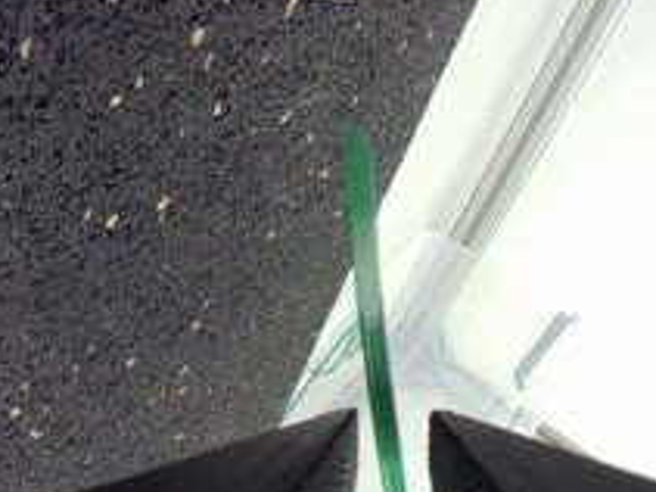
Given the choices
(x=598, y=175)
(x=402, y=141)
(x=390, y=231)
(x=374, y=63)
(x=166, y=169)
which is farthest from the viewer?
(x=598, y=175)

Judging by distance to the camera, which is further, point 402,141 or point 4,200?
point 402,141

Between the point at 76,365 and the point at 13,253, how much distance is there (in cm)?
7.2

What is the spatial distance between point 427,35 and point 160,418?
216mm

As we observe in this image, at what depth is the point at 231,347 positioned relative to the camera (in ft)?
1.146

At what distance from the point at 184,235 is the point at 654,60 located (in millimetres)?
586

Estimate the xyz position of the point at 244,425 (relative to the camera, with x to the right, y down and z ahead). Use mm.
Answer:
(-58, 121, 467)

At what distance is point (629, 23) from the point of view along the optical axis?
646mm

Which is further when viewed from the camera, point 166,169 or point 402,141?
point 402,141

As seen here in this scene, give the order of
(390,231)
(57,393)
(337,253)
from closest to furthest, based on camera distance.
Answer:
(57,393) < (337,253) < (390,231)

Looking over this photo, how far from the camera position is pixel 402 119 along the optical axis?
355 mm

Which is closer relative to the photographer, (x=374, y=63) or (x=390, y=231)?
(x=374, y=63)

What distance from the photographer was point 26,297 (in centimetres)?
17.8

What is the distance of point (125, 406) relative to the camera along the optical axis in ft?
0.913

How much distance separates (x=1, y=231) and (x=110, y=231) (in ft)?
0.144

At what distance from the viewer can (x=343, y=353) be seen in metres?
0.661

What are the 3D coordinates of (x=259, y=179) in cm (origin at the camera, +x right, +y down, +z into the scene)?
(-2.5, -2.4, 25.9)

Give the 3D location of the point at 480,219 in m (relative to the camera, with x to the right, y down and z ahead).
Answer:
(0.174, -0.030, 0.797)

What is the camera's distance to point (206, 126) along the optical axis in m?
0.206

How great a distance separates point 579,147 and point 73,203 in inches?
26.07

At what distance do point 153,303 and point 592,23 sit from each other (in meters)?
0.555

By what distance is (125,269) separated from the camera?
216 millimetres

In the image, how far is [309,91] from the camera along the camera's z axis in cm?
25.0
